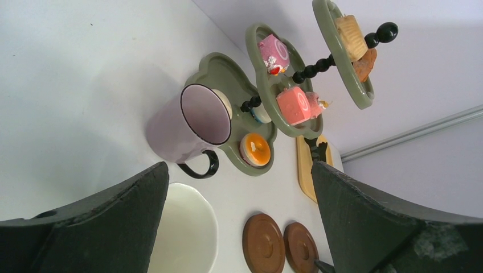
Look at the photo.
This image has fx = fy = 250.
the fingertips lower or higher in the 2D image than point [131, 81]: lower
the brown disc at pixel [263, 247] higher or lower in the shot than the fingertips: lower
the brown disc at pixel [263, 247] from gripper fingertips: 32.7cm
